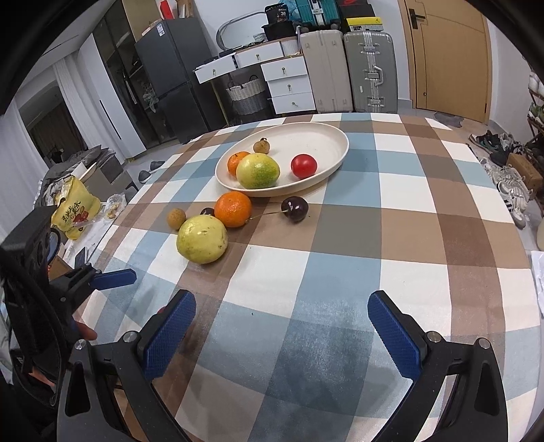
Compared with the large yellow-green fruit seen at column 201, row 241, does the red tomato seen at column 303, row 165 have more room between it and the photo's bottom edge?
yes
If the image were rotated 180 degrees, which side of the large yellow-green fruit seen at column 201, row 241 would the red tomato seen at column 303, row 165 be on, left or right?
left
Which side of the dark cherry seen at column 295, row 207 is the inner side, facing the large yellow-green fruit seen at column 201, row 241, in the image, right or left?
left
